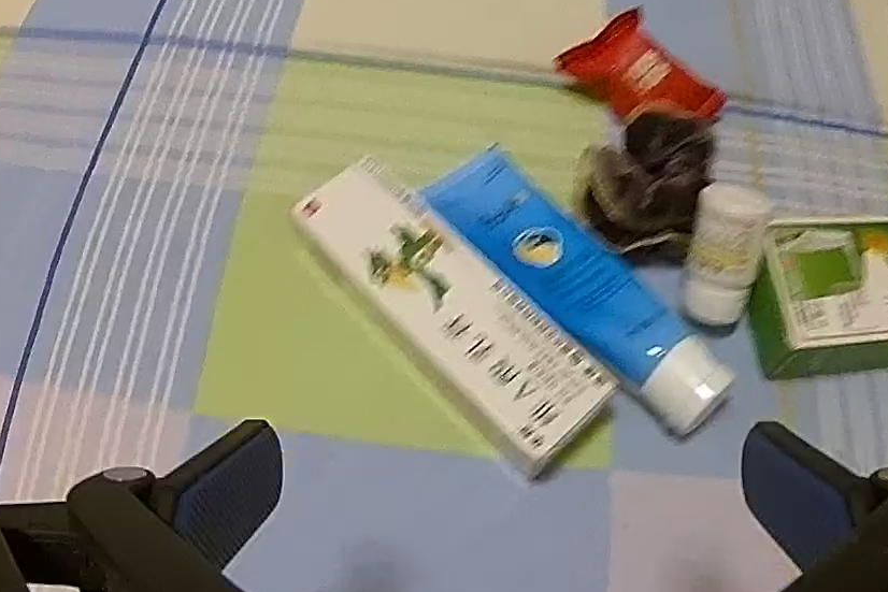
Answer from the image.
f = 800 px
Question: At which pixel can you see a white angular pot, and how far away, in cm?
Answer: Can't see any white angular pot

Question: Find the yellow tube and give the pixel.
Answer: Yellow tube not found

Question: Is there a red sachet in this image?
Answer: Yes

Question: Where in the image do you see a blue tube, and how far from the camera (in cm)?
Answer: <577, 282>, 29.6 cm

Question: Find the long white carton. Give the pixel, then the depth in cm.
Answer: <453, 319>, 26.5 cm

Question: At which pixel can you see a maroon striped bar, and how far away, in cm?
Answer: Not in frame

